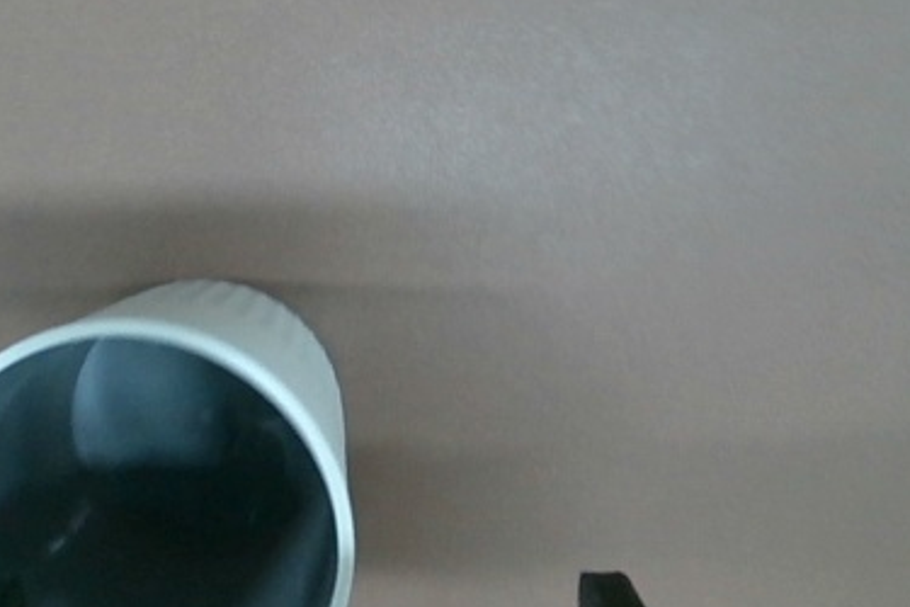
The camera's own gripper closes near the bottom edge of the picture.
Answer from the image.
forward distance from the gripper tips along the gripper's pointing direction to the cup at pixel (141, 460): 8 centimeters
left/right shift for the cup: left: 5 centimeters
